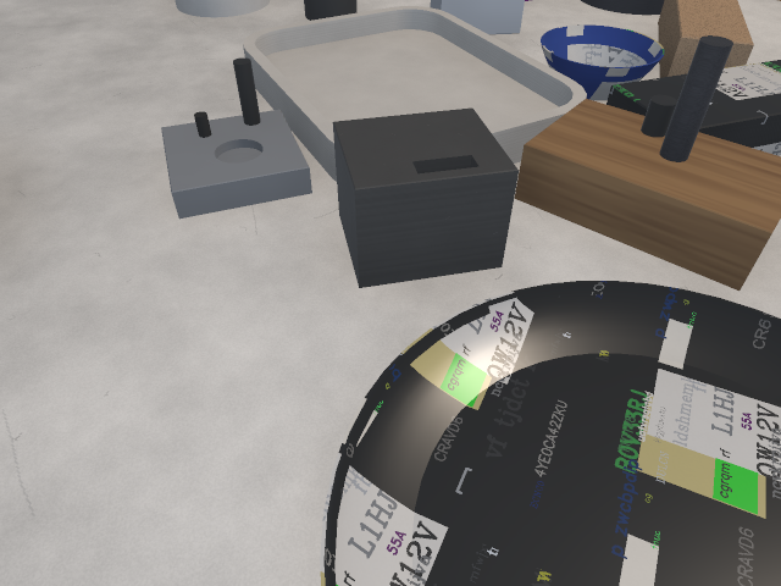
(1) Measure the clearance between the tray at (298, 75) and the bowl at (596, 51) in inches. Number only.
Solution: 0.3
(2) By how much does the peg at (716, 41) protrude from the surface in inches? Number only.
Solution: 2.2
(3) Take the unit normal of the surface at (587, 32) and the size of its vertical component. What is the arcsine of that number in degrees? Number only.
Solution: 26
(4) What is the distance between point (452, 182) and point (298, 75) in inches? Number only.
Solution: 9.3
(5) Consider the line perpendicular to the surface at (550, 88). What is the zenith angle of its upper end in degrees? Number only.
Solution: 90
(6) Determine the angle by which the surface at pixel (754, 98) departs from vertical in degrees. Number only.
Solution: 90
